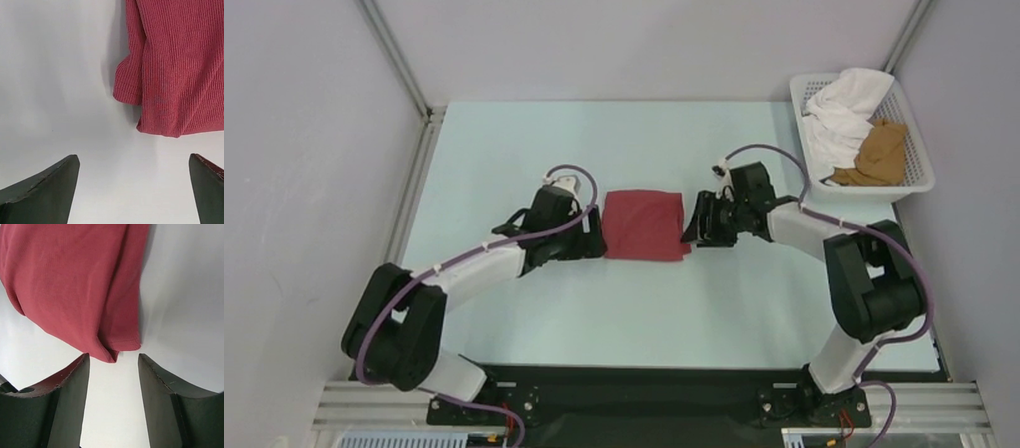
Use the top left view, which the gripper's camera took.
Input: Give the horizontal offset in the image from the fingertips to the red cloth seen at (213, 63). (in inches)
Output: Right 2.6 in.
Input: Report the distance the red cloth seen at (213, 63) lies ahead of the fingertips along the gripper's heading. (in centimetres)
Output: Approx. 7.2 cm.
